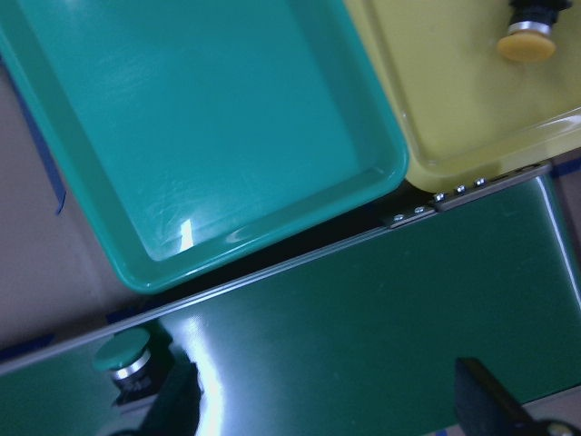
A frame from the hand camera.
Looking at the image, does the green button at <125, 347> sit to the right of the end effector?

no

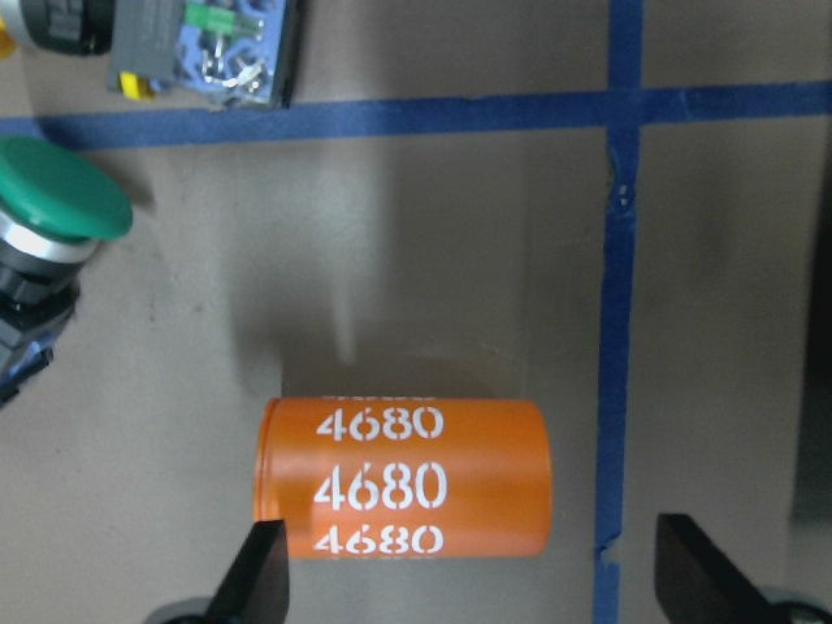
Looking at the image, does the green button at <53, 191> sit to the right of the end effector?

no

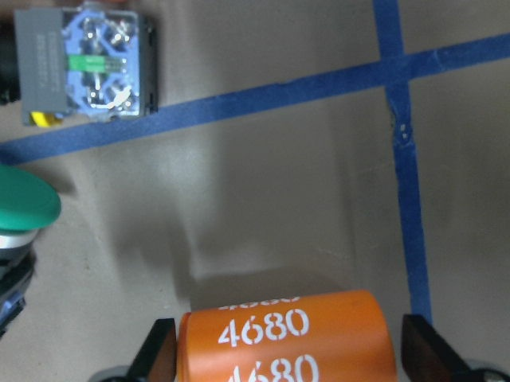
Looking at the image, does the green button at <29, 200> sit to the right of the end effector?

no

